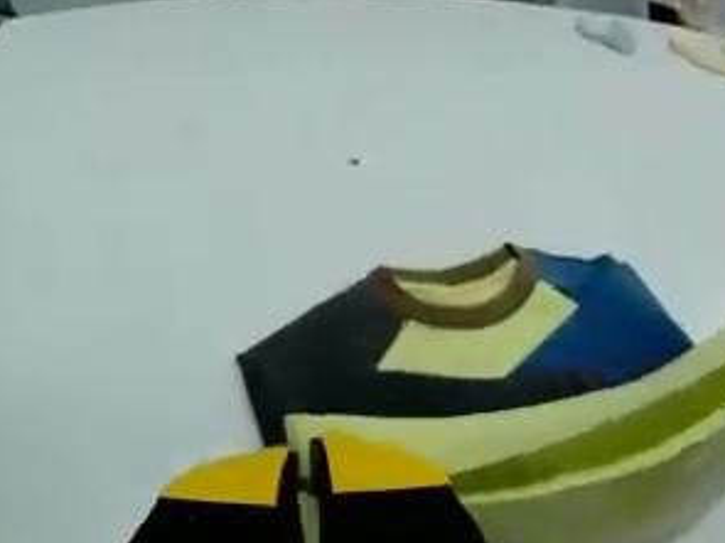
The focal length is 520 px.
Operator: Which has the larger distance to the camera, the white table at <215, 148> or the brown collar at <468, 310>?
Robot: The white table.
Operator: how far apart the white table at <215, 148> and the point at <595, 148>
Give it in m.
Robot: 0.452 m.
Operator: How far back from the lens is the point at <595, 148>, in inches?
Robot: 23.3 in.
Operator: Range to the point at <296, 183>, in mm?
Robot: 460 mm.
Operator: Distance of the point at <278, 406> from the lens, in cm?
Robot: 29.7 cm.
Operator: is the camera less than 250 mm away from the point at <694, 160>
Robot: No.
